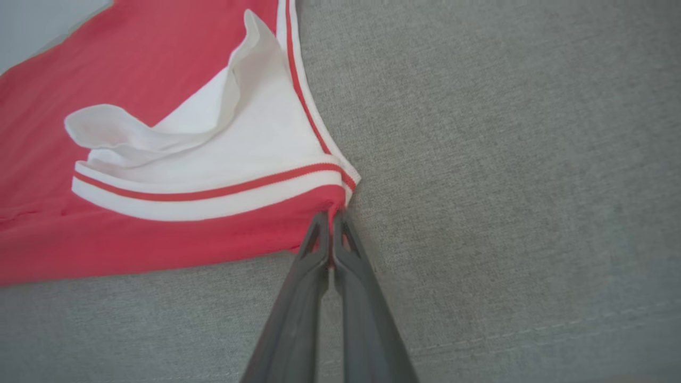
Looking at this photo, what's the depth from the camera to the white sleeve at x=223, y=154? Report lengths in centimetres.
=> 13.5 centimetres.
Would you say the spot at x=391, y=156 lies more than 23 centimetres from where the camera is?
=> No.
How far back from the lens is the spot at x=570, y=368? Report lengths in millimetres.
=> 90 millimetres.
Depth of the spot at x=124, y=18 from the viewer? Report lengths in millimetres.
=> 203 millimetres.
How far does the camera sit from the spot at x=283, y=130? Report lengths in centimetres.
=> 13.2 centimetres.
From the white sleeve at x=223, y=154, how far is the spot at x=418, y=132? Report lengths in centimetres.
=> 9.8 centimetres.
